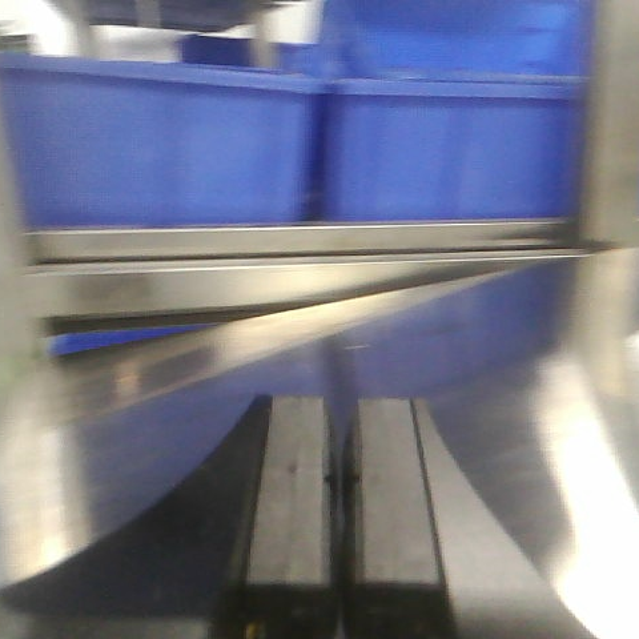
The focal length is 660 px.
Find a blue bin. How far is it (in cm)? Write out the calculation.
Location: (119, 143)
Edges: (151, 226), (160, 64)
Apparent size = √((160 - 151)² + (226 - 64)²) = 162 px
True size ≈ 15.4 cm
Distance = focal length × true size / apparent size = 660 × 15.4 / 162 = 62.7 cm
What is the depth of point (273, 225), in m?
0.68
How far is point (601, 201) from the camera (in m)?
0.73
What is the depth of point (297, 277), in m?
0.65
